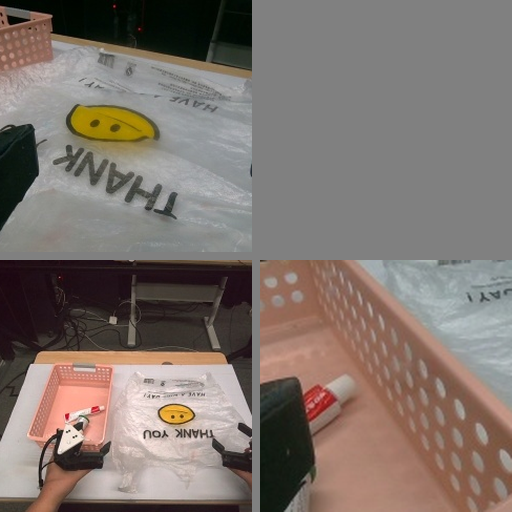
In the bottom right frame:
The red-and-white tube seen at 324,402 — depth?
(A) 23.1 centimetres
(B) 11.5 centimetres
(C) 2.8 centimetres
(D) 5.7 centimetres
A

If I'm looking through this camera, how far away is pixel 368,308?
(A) 21.1 centimetres
(B) 11.3 centimetres
(C) 39.3 centimetres
A

If I'm looking through this camera, how far away is pixel 366,439?
(A) 6.5 centimetres
(B) 22.6 centimetres
(C) 42.2 centimetres
(D) 12.1 centimetres
B

